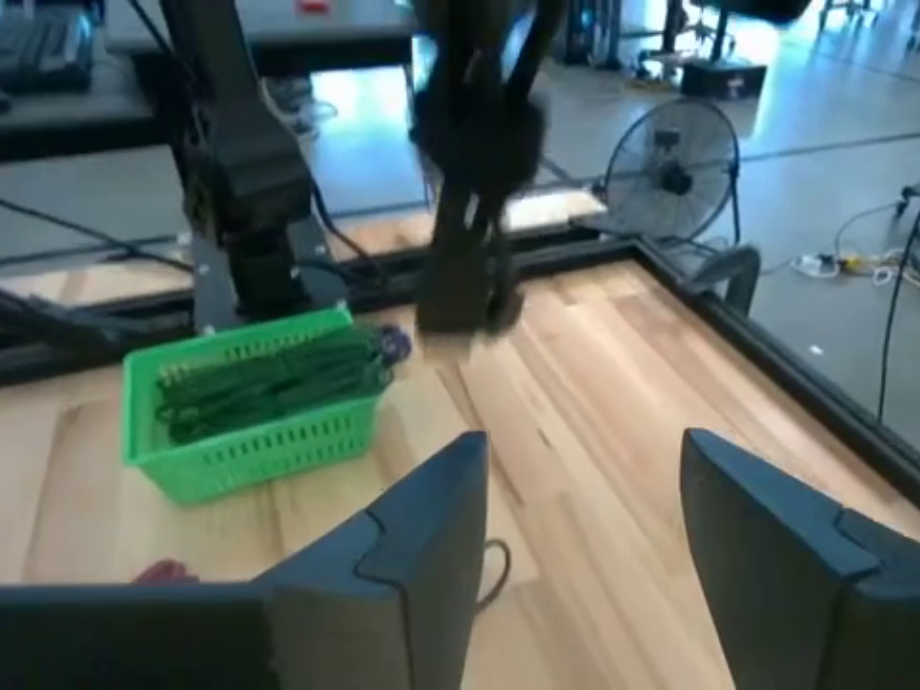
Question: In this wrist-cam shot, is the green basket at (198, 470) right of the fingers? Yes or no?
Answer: no

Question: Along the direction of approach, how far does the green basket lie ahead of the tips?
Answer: I'd say 22.4 centimetres.

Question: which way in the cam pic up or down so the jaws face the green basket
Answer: Should be down.

